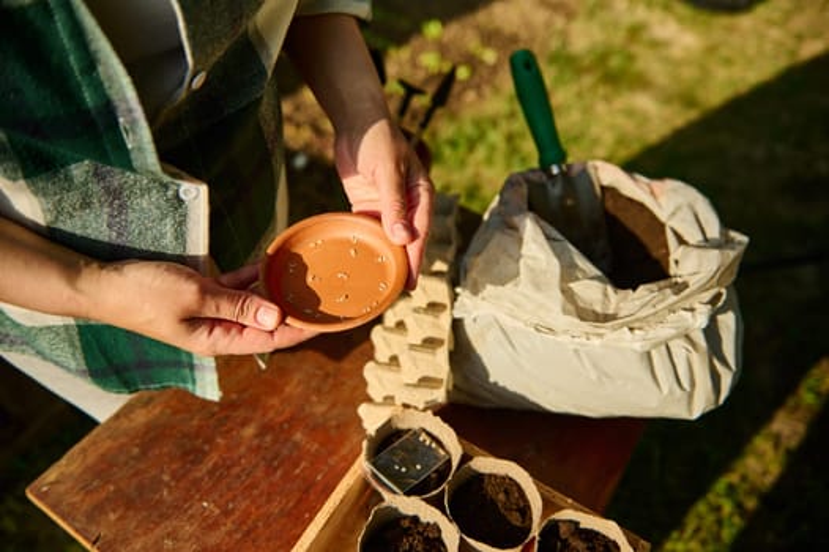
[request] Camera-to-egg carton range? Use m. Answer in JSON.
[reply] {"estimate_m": 0.729}
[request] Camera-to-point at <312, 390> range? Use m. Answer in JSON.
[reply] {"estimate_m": 0.765}
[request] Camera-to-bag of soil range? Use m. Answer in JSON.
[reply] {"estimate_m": 0.696}
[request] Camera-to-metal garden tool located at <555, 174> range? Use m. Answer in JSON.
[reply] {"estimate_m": 0.806}
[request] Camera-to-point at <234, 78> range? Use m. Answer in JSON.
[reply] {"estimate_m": 0.626}
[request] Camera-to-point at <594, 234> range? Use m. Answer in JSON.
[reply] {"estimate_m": 0.818}
